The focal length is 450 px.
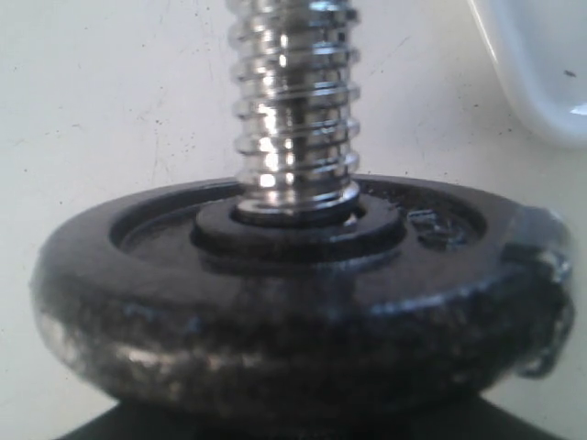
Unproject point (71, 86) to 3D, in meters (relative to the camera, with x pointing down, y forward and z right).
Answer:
(-0.042, 0.168, -0.081)

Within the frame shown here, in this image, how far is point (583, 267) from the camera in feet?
0.578

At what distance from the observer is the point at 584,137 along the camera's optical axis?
0.560ft

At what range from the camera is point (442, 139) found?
0.554 feet

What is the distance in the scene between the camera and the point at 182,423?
62mm

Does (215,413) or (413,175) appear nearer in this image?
(215,413)

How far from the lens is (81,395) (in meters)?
0.167

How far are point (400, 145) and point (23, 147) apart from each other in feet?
0.452

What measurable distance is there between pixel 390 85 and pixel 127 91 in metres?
0.097

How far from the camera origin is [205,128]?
16.9cm

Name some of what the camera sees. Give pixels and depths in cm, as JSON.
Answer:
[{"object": "threaded bar", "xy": [293, 102], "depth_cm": 8.4}]

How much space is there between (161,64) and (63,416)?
0.437 ft

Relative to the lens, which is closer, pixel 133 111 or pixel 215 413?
pixel 215 413

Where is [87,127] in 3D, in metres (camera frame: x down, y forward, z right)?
(-0.027, 0.168, -0.076)

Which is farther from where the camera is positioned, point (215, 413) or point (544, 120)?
point (544, 120)

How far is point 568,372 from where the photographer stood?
18.0cm

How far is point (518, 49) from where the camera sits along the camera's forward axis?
0.168 meters
